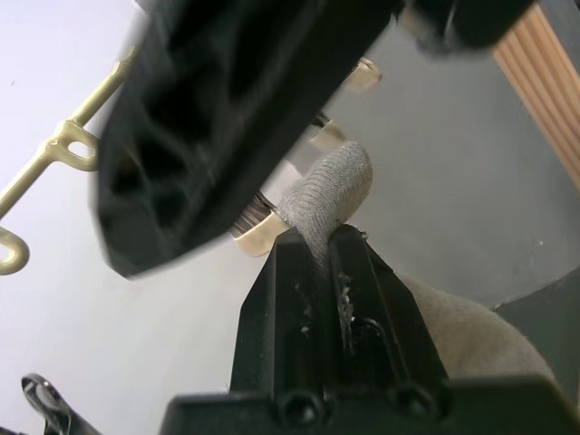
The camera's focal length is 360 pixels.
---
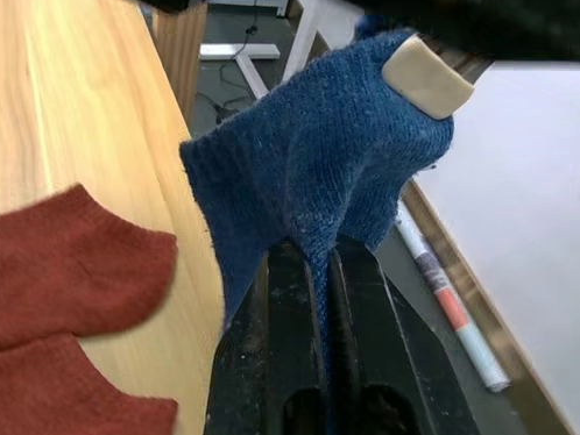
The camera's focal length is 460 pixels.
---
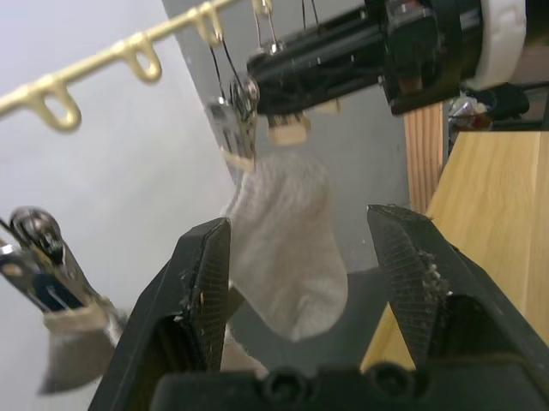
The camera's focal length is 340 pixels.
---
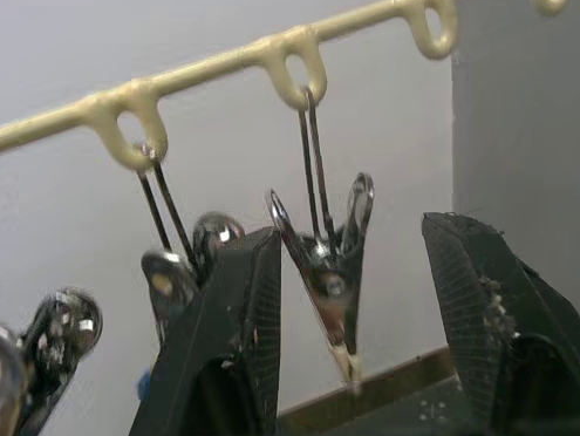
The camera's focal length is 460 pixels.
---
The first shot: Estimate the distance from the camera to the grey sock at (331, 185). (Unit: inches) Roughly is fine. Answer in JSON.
{"result_in": 4}
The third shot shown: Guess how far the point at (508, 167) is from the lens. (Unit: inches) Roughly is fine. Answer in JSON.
{"result_in": 16}
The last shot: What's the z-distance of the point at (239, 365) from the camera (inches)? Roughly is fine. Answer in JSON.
{"result_in": 3}
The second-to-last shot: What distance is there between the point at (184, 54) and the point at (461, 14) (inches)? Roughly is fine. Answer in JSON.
{"result_in": 33}
